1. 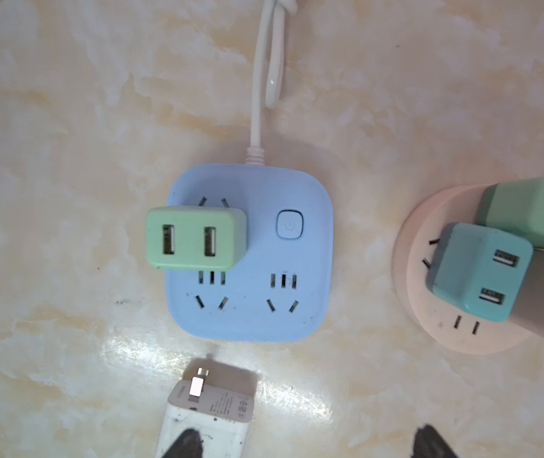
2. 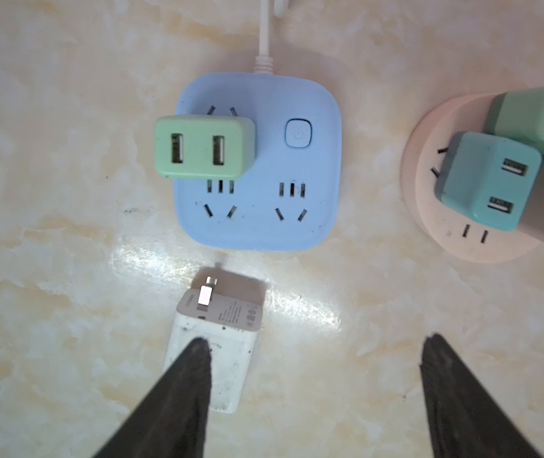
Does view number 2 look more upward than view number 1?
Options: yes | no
no
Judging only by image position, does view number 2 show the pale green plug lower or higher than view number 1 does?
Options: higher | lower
higher
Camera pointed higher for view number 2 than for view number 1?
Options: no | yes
no
